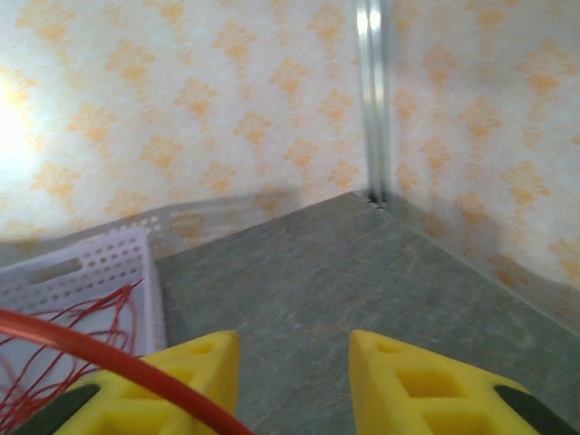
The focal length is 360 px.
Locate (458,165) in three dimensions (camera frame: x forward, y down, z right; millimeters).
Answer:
(480, -67, 224)

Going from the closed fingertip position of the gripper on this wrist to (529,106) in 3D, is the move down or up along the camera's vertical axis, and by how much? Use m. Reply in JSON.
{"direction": "up", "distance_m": 0.146}

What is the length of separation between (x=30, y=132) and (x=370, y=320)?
476 mm

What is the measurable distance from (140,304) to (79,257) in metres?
0.104

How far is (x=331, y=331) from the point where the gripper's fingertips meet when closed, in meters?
0.301

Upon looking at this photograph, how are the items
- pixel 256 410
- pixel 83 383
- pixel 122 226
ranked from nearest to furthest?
pixel 83 383, pixel 256 410, pixel 122 226

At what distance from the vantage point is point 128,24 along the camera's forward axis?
440 millimetres

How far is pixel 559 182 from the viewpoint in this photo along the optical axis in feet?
1.174

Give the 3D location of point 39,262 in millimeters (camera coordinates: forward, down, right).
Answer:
(452, 62, -327)

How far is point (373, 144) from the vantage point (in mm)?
617

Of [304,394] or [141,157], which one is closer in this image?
[304,394]

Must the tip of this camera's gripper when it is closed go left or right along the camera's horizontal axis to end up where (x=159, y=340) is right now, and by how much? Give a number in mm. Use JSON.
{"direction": "left", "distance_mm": 128}

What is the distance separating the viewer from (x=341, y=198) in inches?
25.17

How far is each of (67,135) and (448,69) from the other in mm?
498

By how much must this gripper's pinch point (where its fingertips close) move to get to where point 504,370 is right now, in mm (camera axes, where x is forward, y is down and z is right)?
(215, 102, 185)

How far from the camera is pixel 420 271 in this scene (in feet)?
1.439

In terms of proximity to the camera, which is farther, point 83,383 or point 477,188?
point 477,188

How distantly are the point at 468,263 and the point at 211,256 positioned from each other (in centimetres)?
35.9

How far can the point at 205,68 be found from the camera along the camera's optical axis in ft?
1.614

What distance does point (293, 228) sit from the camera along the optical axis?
0.576m

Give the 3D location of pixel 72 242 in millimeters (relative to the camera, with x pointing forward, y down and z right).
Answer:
(518, 41, -326)

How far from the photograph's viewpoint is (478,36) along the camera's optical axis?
0.387 metres

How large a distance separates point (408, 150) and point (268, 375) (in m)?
0.403

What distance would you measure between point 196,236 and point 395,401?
0.553m

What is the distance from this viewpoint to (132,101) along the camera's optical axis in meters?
0.475

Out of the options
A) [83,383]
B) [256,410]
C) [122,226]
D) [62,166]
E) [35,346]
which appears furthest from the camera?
[122,226]

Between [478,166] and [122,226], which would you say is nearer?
[478,166]
